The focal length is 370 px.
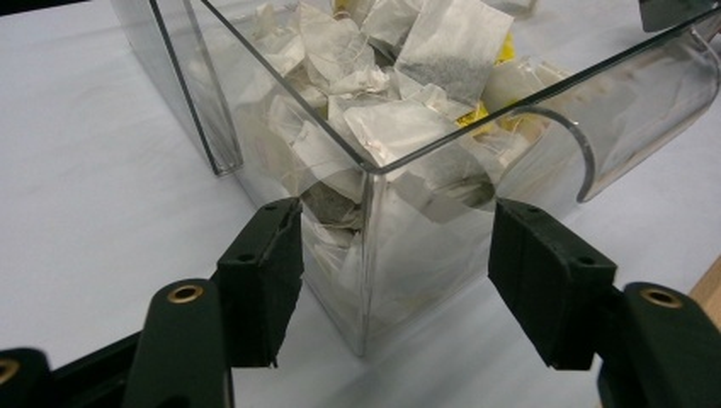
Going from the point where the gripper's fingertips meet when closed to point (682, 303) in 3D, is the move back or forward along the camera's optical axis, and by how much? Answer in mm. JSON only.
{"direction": "back", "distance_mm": 53}

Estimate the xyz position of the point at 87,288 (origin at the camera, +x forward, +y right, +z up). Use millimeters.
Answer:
(156, -116, -36)

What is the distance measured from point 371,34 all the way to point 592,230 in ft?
0.464

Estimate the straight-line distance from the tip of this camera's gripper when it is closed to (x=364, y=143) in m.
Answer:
0.028

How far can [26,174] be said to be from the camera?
20.1cm

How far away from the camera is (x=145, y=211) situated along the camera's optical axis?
0.606 feet

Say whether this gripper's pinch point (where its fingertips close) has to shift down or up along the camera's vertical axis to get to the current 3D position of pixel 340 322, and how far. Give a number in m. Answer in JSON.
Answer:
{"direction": "down", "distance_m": 0.036}

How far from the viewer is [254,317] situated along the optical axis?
0.070m

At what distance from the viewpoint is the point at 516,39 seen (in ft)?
1.051

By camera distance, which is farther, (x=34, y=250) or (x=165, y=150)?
(x=165, y=150)

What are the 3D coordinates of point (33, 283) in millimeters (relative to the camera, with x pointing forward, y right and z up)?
(157, -141, -34)

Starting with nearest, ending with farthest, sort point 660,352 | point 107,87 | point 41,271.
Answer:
point 660,352 → point 41,271 → point 107,87

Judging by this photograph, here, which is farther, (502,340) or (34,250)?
(34,250)

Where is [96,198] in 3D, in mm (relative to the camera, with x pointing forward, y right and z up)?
(190, -137, 3)

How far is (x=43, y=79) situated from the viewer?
0.267 metres

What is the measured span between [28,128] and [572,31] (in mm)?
428

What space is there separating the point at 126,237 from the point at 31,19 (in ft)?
1.019

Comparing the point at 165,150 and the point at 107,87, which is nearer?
the point at 165,150

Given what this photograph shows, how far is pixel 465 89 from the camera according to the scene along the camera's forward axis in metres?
0.159

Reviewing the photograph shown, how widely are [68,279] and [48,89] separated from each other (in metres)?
0.177

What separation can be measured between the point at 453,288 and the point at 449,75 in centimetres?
8.9

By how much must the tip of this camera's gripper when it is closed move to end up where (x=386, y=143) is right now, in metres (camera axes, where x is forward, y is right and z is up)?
(0.006, -0.001, 0.027)

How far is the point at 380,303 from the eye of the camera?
0.100 metres

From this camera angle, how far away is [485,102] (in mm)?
165

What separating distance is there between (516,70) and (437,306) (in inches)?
4.11

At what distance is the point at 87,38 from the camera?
0.312m

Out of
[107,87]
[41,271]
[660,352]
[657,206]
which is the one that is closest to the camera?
[660,352]
